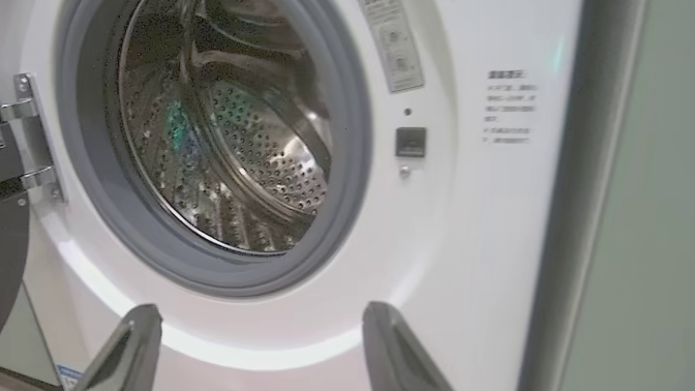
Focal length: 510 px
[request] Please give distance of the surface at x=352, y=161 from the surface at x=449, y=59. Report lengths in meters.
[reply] 0.107
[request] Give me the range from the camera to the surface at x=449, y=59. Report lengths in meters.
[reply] 0.368
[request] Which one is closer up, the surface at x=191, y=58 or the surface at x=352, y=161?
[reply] surface at x=352, y=161
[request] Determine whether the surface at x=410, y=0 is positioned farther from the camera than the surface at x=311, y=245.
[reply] no
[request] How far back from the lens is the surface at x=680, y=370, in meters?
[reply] 0.401
